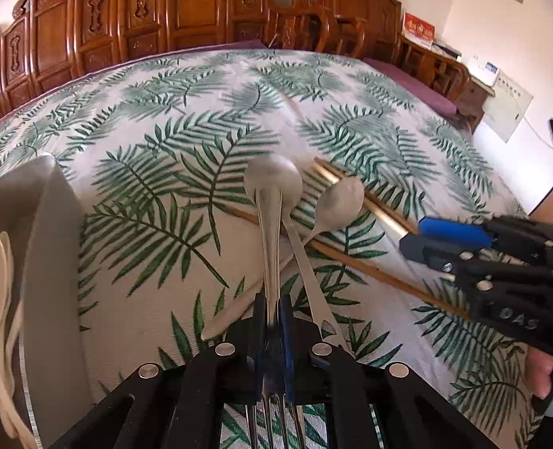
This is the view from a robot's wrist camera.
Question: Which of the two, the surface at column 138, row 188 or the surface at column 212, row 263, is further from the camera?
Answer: the surface at column 138, row 188

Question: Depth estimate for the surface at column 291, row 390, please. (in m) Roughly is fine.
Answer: I'd say 0.06 m.

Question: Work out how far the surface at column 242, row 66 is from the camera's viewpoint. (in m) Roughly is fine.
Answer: It's roughly 0.37 m from the lens.

